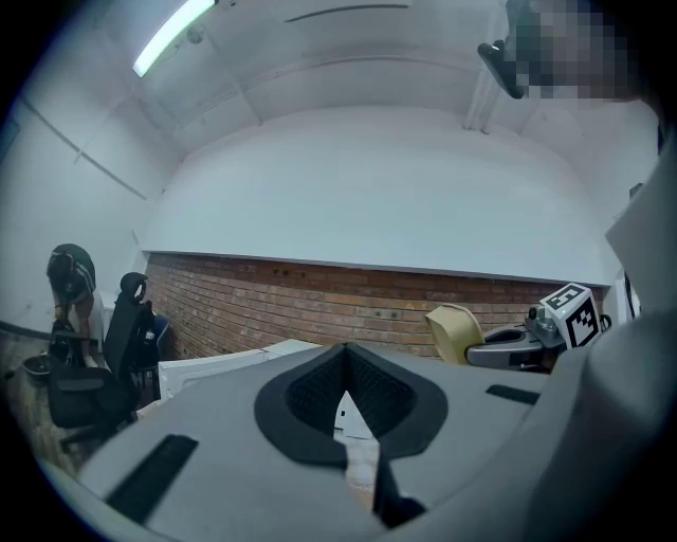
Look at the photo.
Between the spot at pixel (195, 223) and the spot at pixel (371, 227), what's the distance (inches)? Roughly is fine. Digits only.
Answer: 59
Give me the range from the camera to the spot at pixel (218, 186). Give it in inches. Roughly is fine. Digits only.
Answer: 47
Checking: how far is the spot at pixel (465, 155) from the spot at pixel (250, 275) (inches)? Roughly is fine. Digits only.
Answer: 73
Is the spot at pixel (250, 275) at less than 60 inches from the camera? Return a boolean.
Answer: true
